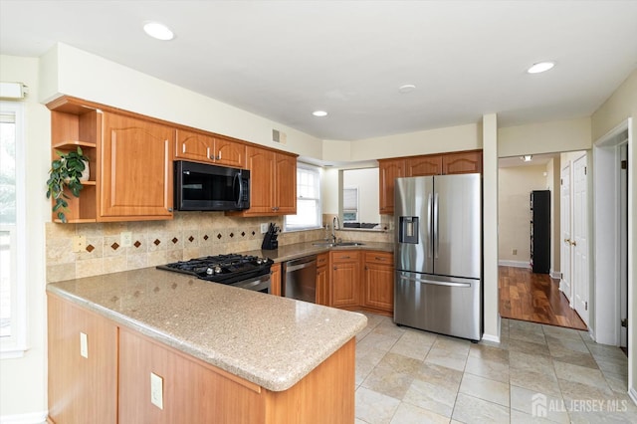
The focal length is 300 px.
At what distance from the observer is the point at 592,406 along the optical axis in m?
2.14

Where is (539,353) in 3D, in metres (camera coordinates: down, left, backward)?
(1.36, -2.12, -2.91)

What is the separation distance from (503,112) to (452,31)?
1.83m

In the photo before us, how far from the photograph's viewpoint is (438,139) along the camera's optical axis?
3785mm

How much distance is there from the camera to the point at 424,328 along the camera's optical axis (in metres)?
3.44

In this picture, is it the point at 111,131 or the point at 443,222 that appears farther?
the point at 443,222

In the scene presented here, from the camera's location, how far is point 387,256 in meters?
3.95

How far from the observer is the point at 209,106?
2732mm

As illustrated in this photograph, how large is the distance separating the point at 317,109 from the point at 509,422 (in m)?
2.92

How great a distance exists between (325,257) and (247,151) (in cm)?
168

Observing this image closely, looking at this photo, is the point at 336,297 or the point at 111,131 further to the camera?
the point at 336,297

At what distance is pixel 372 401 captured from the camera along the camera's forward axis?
2.21 metres

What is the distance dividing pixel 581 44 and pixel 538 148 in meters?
1.95

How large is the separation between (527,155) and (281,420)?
13.1ft

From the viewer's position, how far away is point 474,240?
10.4 ft

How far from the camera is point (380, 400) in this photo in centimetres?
222

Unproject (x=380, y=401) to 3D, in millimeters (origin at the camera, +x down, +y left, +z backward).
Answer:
(1378, -452, -2209)

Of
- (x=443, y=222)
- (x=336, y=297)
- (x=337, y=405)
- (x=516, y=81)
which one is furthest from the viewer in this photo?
(x=336, y=297)

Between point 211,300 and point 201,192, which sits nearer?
point 211,300

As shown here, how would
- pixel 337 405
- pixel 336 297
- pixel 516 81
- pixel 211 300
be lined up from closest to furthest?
pixel 337 405, pixel 211 300, pixel 516 81, pixel 336 297

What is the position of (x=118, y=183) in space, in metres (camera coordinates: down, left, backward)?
(-0.19, 1.36, -2.07)

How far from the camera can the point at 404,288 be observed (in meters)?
3.57

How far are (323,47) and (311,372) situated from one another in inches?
70.6
